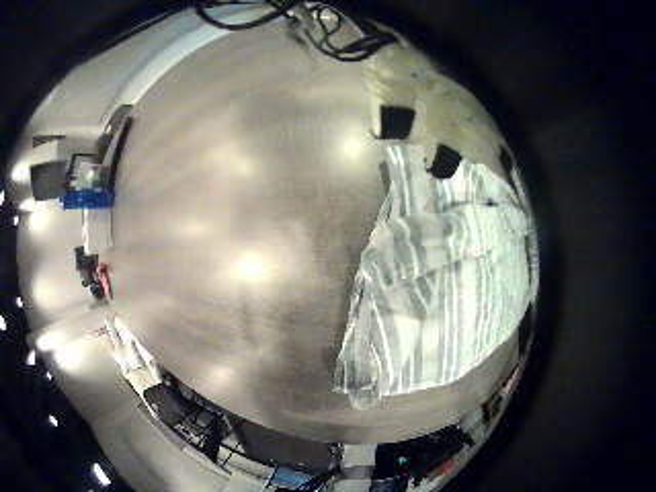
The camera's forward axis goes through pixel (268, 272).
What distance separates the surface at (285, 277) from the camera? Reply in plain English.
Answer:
Seen from the camera, the surface at (285, 277) lies at a depth of 6.8 inches.
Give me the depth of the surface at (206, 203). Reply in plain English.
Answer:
The range from the camera to the surface at (206, 203) is 7.8 inches.
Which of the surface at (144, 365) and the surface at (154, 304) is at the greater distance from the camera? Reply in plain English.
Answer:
Comparing how far the surface at (144, 365) and the surface at (154, 304) are from the camera, the farther is the surface at (144, 365).
